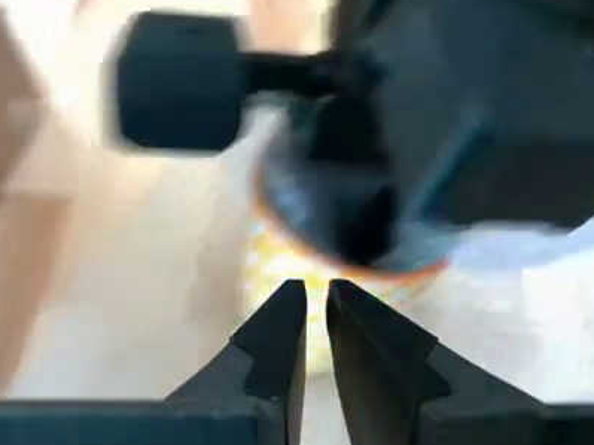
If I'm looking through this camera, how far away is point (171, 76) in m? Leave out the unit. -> 0.128
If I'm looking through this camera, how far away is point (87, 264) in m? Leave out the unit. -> 0.263
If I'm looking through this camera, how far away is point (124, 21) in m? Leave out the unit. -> 0.354
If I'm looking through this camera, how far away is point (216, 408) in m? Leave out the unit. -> 0.034
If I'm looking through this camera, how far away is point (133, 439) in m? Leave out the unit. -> 0.034
